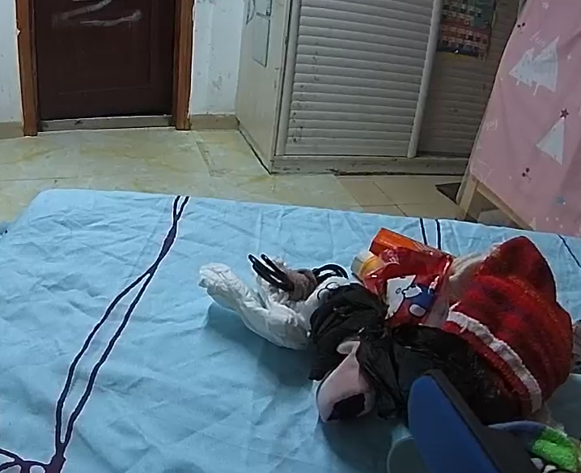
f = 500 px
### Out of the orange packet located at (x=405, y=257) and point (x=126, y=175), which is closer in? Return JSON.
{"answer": "orange packet located at (x=405, y=257)"}

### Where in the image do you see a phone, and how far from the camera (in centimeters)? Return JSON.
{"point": null, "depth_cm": null}

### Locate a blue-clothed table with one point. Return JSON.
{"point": [163, 379]}

